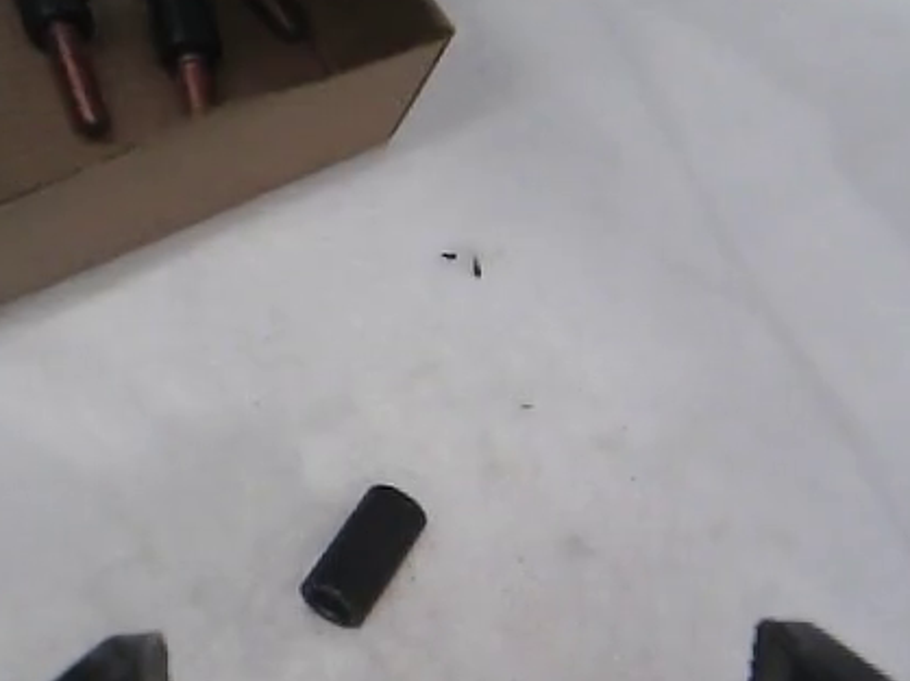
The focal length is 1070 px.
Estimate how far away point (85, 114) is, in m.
0.278
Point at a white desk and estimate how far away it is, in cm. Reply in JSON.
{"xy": [841, 262], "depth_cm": 38.1}
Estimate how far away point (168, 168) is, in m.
0.245
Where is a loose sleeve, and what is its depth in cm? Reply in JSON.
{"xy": [364, 555], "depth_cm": 25.6}
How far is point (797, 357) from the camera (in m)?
0.355
